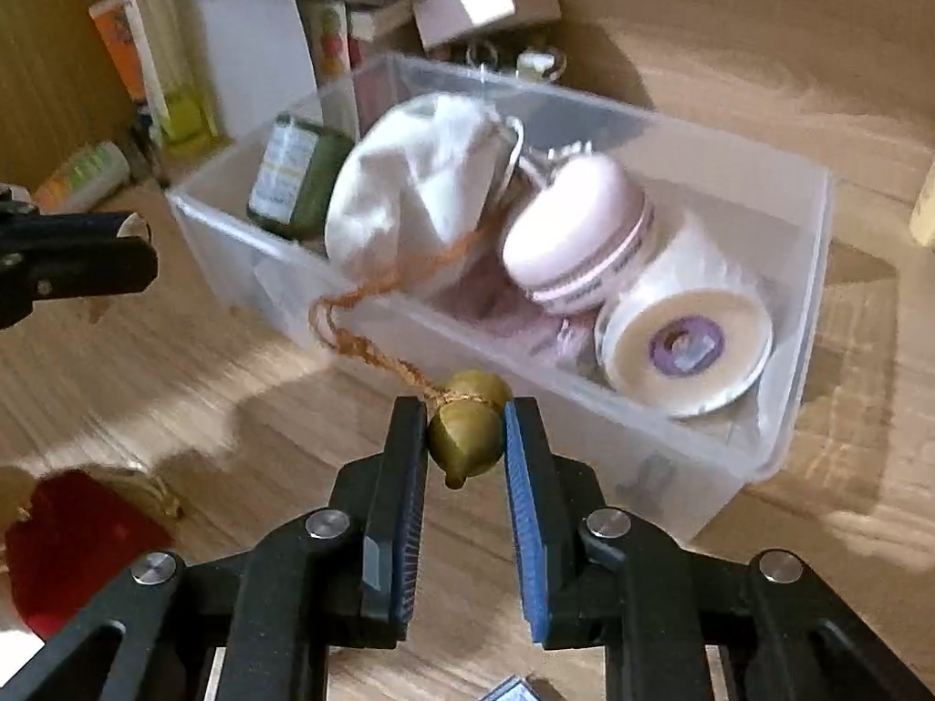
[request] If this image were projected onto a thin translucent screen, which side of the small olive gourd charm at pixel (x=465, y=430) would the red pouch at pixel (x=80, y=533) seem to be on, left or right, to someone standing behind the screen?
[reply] right
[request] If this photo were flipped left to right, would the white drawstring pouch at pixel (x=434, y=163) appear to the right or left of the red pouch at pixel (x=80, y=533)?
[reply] left
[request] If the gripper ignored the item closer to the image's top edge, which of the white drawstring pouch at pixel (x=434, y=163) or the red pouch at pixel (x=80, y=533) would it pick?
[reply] the red pouch
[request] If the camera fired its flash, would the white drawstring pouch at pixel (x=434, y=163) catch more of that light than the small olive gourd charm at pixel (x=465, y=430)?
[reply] no
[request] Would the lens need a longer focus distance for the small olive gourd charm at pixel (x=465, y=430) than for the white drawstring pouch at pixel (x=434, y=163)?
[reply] no
